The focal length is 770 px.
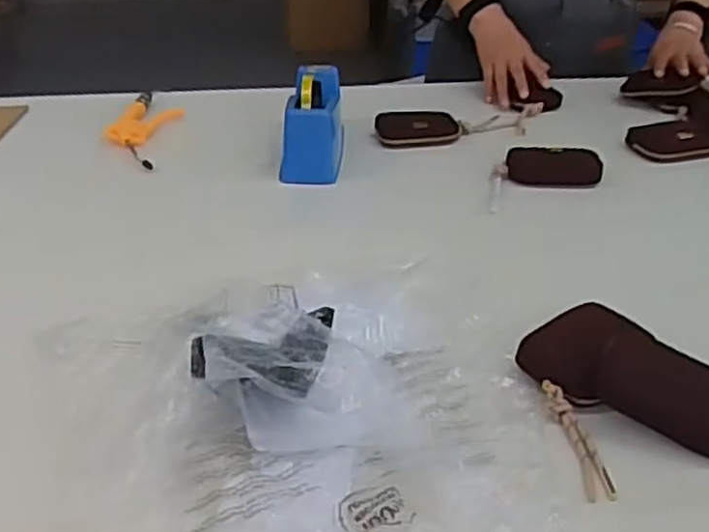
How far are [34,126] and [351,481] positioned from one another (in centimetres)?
76.3

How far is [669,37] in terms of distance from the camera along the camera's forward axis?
114.9 cm

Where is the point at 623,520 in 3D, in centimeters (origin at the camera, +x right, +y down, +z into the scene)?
(18.1, 17.1, 51.7)

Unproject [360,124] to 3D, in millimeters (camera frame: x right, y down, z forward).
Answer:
(9, -198, 1072)

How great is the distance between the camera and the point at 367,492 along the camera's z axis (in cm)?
53.1

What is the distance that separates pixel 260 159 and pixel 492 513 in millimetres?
626

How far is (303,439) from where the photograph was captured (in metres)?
0.58

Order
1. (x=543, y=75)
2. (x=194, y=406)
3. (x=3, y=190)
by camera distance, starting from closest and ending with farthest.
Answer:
(x=194, y=406) → (x=3, y=190) → (x=543, y=75)

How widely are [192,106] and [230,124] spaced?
0.299 feet

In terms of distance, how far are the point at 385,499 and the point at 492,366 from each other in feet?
0.56

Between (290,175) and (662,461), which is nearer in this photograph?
(662,461)

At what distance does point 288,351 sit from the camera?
22.40 inches

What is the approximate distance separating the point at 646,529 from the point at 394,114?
2.280 feet

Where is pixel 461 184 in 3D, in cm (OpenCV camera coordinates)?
(12.9, -9.8, 92.8)

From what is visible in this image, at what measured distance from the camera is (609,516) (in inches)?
20.51

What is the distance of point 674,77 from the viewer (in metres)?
1.08

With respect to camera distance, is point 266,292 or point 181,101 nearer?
point 266,292

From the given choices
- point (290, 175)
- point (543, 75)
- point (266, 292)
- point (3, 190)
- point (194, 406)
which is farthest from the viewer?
point (543, 75)

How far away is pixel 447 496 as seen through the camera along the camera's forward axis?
1.699ft

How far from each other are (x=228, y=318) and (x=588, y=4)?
838 millimetres

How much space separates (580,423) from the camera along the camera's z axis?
0.59 meters

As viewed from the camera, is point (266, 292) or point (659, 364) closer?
point (659, 364)

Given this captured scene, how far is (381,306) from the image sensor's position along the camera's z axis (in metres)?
0.69
